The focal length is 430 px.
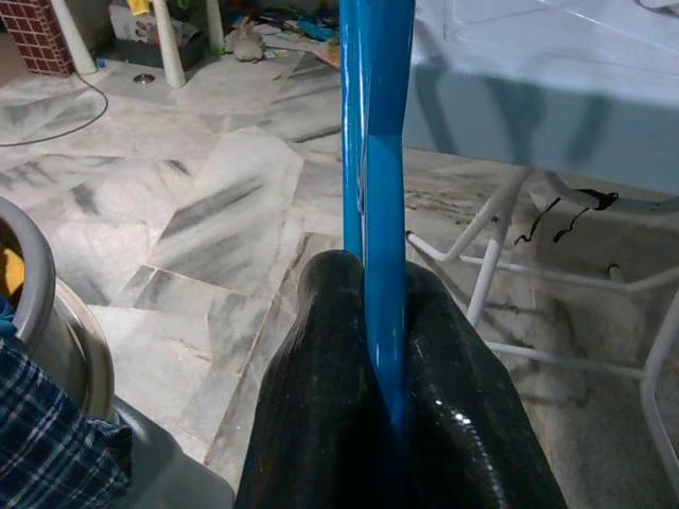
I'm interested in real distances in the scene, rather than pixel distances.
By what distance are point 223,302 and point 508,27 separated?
0.90 m

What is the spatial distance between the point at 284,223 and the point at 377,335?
1177 mm

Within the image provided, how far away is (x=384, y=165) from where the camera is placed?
0.07 metres

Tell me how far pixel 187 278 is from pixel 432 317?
42.45 inches

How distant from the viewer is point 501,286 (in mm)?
1101

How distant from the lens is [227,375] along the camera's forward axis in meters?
0.90

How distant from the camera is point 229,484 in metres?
0.77

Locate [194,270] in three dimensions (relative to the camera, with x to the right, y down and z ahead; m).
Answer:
(-0.370, 0.039, 1.086)

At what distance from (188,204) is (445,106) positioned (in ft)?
3.84

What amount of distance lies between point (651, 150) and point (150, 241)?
3.780 ft

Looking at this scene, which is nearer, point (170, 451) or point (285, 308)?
point (170, 451)

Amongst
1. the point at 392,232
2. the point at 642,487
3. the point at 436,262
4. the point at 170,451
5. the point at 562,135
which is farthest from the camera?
the point at 436,262

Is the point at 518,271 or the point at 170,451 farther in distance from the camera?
the point at 518,271

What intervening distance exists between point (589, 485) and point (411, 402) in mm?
951

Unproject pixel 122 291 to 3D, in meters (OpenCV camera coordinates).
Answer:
(-0.522, 0.085, 1.028)

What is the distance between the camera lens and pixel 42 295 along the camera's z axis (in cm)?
32.0

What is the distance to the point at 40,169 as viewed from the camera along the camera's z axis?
4.378 feet

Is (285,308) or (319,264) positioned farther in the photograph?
(285,308)

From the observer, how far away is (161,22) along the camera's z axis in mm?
1580

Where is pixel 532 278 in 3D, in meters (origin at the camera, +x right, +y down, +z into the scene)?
(0.494, 0.060, 1.126)

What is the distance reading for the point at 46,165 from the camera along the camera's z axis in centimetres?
134.4

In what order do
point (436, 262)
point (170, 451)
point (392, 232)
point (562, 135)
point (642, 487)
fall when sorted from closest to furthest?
point (392, 232) → point (562, 135) → point (170, 451) → point (642, 487) → point (436, 262)

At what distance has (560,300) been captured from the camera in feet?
3.54
